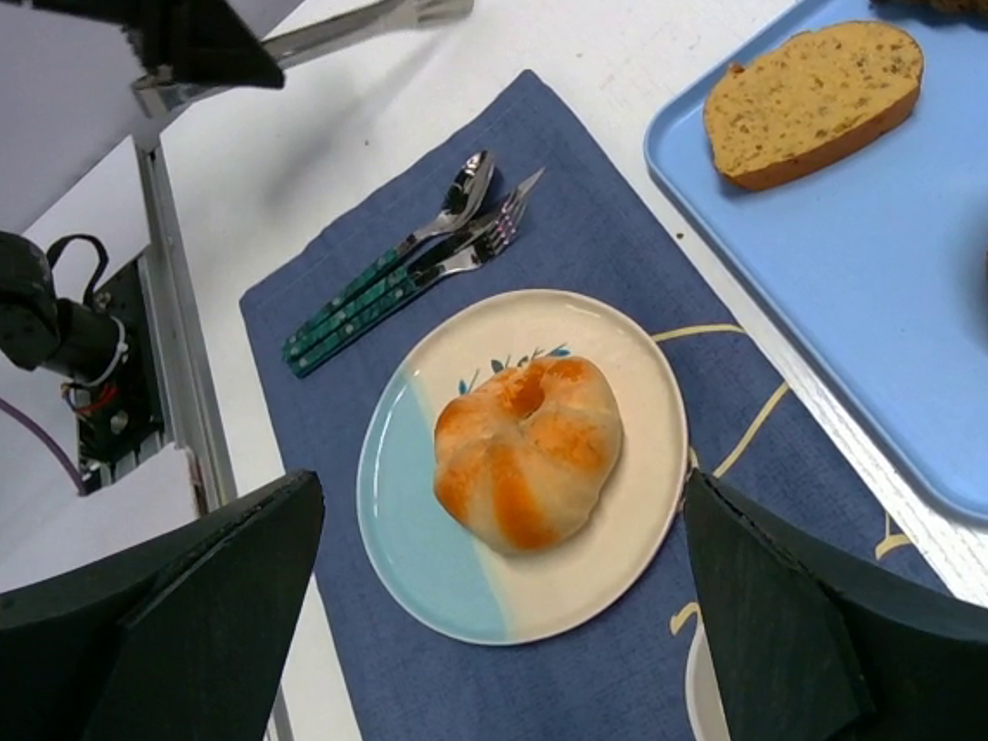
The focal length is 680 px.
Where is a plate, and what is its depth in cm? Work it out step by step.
Position in the image: (480, 596)
Edges: (440, 631), (603, 305)
Size in pixels = √((603 - 440)² + (631 - 305)²) = 364 px
Real size ≈ 20.7 cm
Distance from the camera = focal length · real size / size in pixels = 680 · 20.7 / 364 = 38.7 cm
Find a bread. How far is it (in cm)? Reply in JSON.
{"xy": [814, 99], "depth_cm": 36.3}
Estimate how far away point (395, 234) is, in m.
0.502
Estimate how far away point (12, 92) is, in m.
0.691
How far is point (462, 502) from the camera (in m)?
0.350
